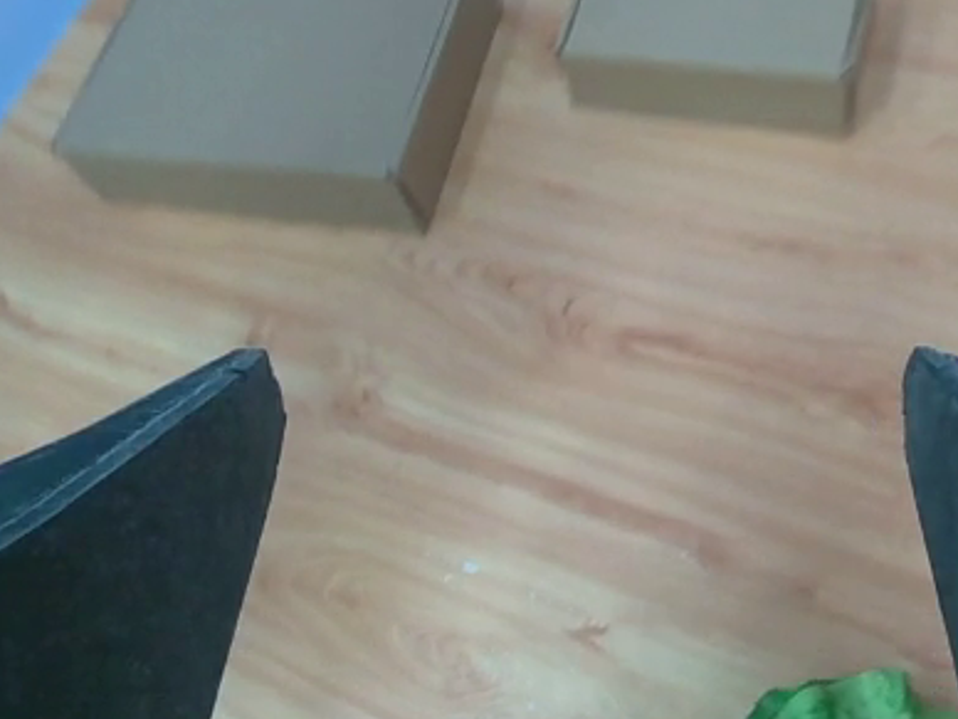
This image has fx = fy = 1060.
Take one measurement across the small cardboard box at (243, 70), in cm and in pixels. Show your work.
True size ~ 26.8 cm
Endpoints: (100, 57), (473, 91)
Size in the image = sqrt((473 - 100)**2 + (91 - 57)**2) = 375 px
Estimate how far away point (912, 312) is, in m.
0.577
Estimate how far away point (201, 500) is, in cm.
12.1
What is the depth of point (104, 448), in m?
0.105
